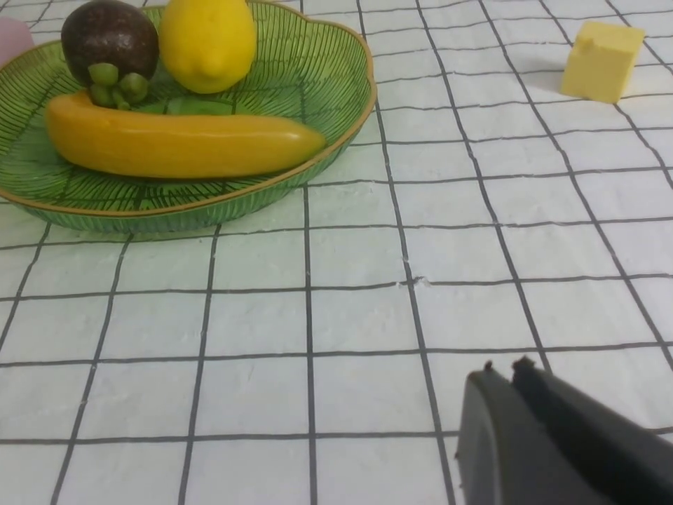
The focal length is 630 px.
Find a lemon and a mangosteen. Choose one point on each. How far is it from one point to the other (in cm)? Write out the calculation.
Lemon: at (208, 30), depth: about 40.1 cm
Mangosteen: at (109, 32), depth: about 41.0 cm
Gap across the image: about 6.5 cm
Depth gap = 41.0 - 40.1 = 0.9 cm
Distance = sqrt(gap across the image^2 + depth gap^2) = sqrt(6.5^2 + 0.9^2) = 6.6 cm
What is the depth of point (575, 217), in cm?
31.6
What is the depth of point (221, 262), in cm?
32.0
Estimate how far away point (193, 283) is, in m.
0.31
